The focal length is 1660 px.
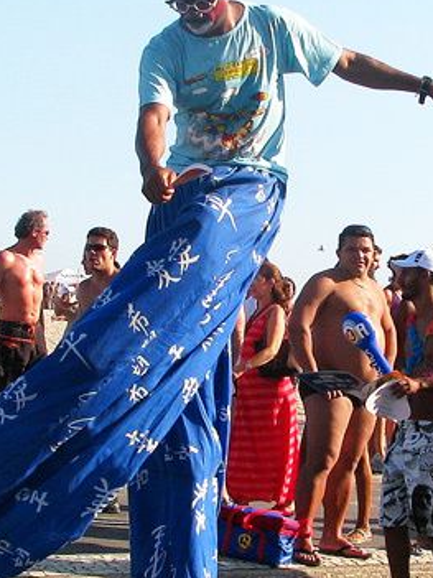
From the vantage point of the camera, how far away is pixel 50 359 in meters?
4.60

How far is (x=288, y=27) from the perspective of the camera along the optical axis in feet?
16.7

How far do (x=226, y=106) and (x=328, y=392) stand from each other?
3.98m

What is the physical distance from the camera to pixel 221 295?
473cm

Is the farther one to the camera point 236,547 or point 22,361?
point 22,361

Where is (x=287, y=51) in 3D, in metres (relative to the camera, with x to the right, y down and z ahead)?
(0.22, -0.72, 5.08)

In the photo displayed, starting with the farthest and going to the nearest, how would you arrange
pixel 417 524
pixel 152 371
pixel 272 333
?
pixel 272 333, pixel 417 524, pixel 152 371

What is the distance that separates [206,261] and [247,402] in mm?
5674

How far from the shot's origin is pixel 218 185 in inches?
188

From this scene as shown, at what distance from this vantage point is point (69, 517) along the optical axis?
4.57 m

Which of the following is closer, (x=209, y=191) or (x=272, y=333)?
(x=209, y=191)

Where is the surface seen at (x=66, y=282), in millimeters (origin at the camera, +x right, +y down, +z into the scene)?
(-4718, -207, 52377)

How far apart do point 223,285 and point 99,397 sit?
0.49 m

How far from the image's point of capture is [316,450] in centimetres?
882

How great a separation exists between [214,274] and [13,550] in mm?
952

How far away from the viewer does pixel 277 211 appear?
4997mm

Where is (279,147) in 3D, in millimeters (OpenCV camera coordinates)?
(189, -429, 5040)

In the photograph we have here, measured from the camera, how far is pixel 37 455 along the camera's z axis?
4540 mm

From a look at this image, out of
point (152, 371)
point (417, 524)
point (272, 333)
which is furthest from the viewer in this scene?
point (272, 333)

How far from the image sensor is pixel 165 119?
4901 mm

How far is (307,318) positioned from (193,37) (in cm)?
420

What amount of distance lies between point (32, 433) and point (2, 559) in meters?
0.37

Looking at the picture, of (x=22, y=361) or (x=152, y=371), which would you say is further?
(x=22, y=361)
